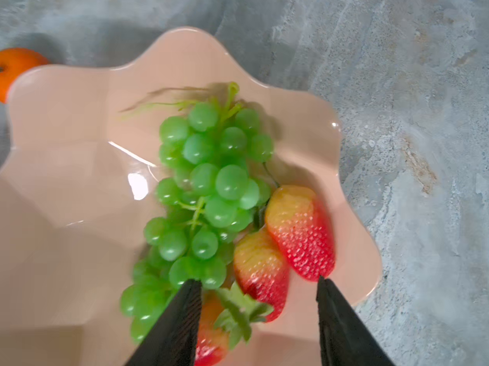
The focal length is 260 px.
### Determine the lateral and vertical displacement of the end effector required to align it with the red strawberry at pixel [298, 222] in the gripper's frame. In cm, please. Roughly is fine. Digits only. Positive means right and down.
(3, 3)

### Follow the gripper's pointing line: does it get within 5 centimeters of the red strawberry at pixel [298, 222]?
Yes

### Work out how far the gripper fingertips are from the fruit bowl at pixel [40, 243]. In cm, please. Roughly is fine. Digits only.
17

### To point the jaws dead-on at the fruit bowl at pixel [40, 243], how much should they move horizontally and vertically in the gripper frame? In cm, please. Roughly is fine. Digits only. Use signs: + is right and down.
(-15, 5)

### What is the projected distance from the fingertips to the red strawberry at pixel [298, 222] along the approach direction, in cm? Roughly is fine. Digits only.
7

